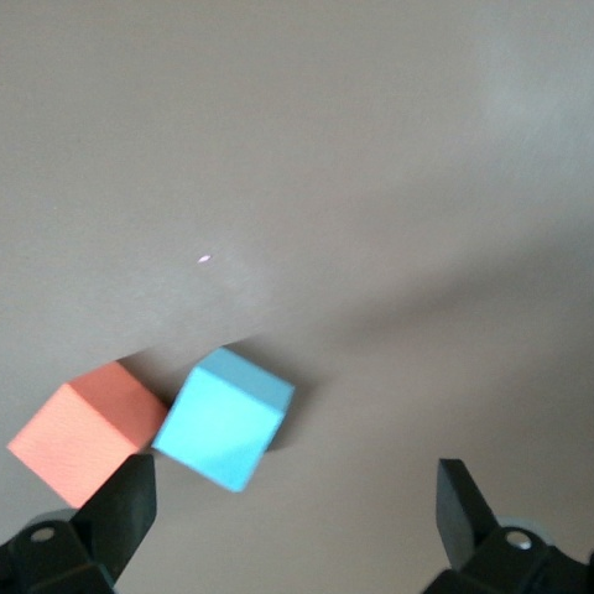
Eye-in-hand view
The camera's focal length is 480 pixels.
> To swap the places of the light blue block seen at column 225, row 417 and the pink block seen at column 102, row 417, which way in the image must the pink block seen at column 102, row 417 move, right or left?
right
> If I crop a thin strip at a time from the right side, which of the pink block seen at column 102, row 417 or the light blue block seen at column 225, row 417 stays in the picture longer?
the pink block
